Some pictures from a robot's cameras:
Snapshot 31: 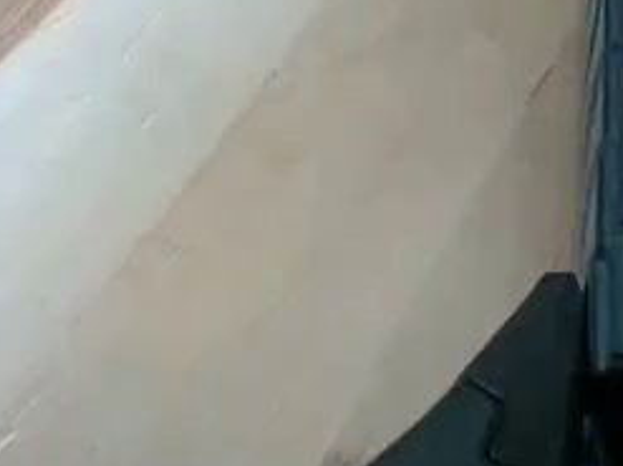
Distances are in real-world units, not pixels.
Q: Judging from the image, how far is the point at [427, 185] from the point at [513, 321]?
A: Best guess: 2.9 in.
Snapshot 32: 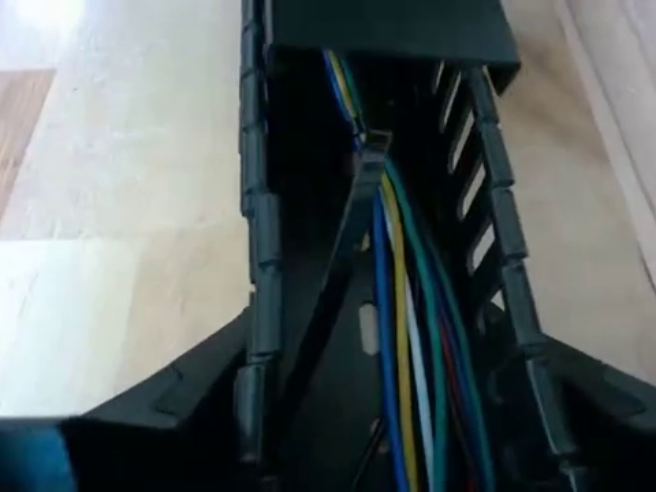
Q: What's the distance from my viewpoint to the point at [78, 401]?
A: It's roughly 4.1 in from the lens.
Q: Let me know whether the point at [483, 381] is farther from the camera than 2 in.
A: yep
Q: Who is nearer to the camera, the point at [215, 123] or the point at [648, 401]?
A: I'd say the point at [648, 401].
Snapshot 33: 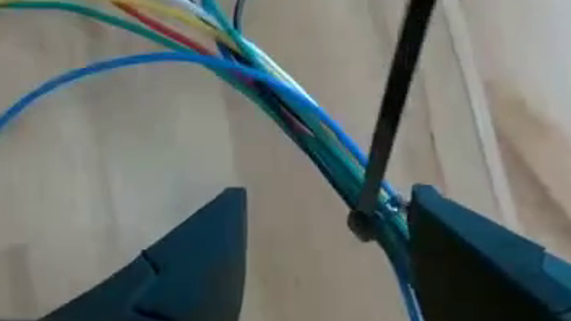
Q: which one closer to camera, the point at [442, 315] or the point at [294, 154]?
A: It looks like the point at [442, 315] is nearer.
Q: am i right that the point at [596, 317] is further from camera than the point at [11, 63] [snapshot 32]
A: nope
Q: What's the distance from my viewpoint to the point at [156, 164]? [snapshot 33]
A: That's 6.4 in.
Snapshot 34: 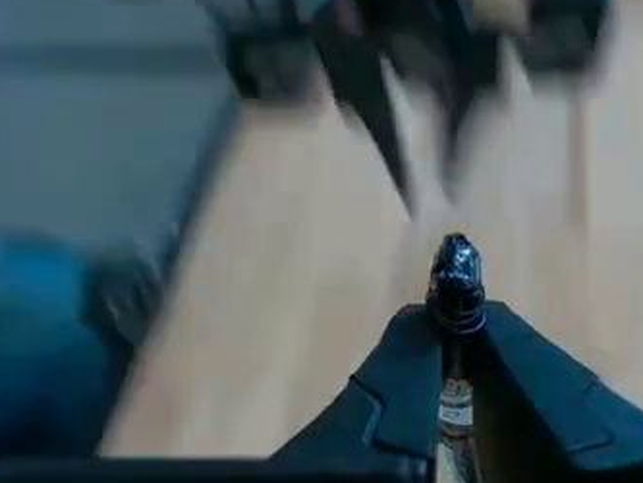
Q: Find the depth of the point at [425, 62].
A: It's 10.8 in away.
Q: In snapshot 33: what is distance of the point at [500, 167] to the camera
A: 7.1 in from the camera.
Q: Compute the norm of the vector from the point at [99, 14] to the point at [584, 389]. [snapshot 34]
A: Around 95.2 in.
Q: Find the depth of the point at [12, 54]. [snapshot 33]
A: 6.4 in, roughly.
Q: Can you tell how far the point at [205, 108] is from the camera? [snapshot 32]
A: Roughly 5.1 in from the viewpoint.
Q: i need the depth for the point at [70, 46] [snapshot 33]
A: It's 6.5 in away.
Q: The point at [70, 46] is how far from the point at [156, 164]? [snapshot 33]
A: Somewhere around 1.9 in.
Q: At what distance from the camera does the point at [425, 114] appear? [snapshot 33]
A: Roughly 7.1 in.
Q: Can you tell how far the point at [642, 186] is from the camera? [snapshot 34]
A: The depth is 16.9 in.
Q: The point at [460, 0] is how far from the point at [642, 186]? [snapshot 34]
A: Roughly 9.7 in in a straight line.
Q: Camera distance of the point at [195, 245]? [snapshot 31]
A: I'd say 6.4 in.
